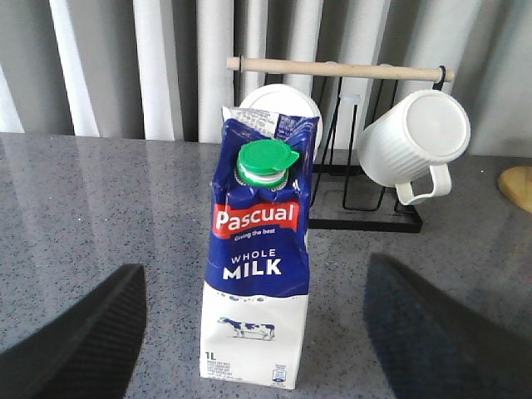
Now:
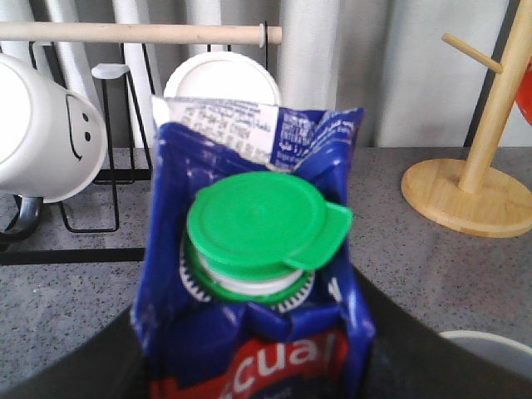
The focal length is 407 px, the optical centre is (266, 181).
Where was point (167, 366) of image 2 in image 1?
on the gripper
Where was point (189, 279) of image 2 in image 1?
moved
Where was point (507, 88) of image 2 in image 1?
out of view
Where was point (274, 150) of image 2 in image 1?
moved
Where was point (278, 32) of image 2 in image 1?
[450, 74]
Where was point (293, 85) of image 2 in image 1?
hidden
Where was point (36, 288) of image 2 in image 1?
hidden
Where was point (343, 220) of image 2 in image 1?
moved
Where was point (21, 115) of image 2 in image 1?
hidden
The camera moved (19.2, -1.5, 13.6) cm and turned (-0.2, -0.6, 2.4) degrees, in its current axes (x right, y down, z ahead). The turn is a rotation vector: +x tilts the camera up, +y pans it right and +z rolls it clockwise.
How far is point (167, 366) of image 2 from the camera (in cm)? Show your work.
Same point in image 1: it moves with the camera, so can't triangulate
Depth ~ 7.7 cm
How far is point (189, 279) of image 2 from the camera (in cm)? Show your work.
Same point in image 1: it moved, so can't triangulate
Depth ~ 8.3 cm
